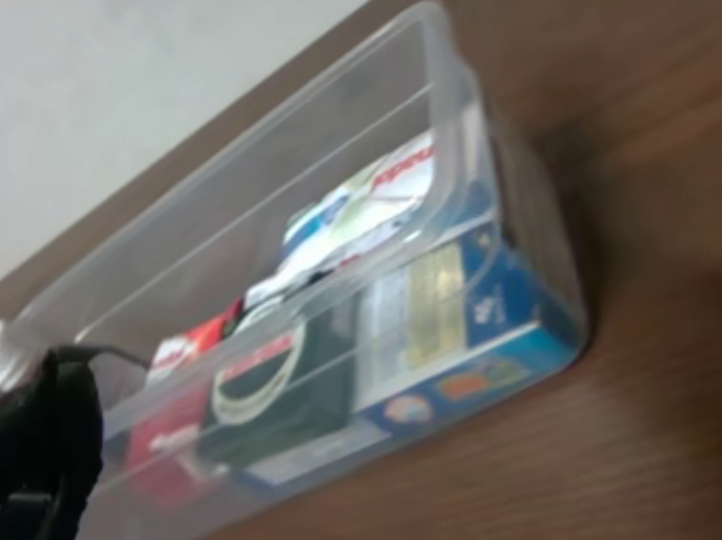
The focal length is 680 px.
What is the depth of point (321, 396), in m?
0.26
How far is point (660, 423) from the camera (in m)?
0.21
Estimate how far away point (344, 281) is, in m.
0.21
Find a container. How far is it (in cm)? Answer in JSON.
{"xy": [438, 323], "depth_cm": 25.9}
